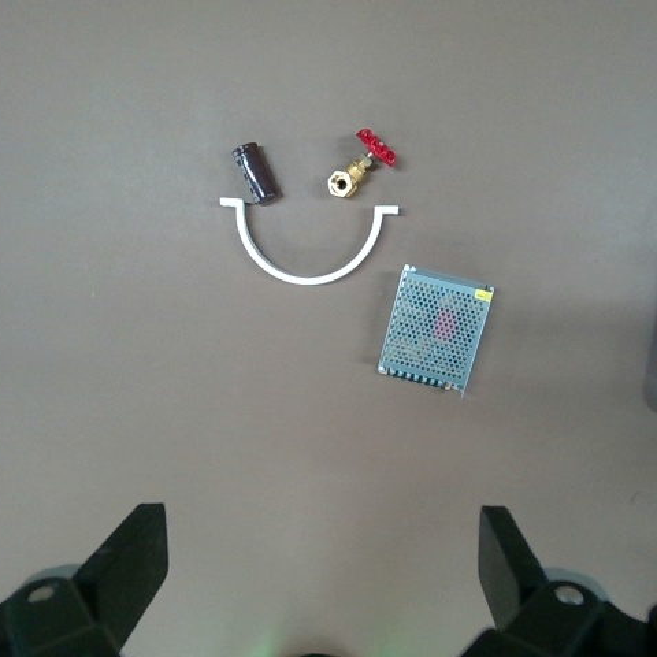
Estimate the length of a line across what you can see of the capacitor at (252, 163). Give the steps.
True span ≈ 6.6 cm
Edge pixels: (244, 143), (269, 201)
Span in pixels = √((269 − 244)² + (201 − 143)²) = 63 px
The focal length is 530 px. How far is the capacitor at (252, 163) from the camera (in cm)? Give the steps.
Distance = focal length × true span ÷ span in pixels = 530 × 6.6 ÷ 63 = 55.5 cm
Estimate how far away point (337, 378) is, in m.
0.641
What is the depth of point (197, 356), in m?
0.643
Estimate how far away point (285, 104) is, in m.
0.588
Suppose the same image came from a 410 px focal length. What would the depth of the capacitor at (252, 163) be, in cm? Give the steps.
Distance = focal length × true span ÷ span in pixels = 410 × 6.6 ÷ 63 = 43.0 cm
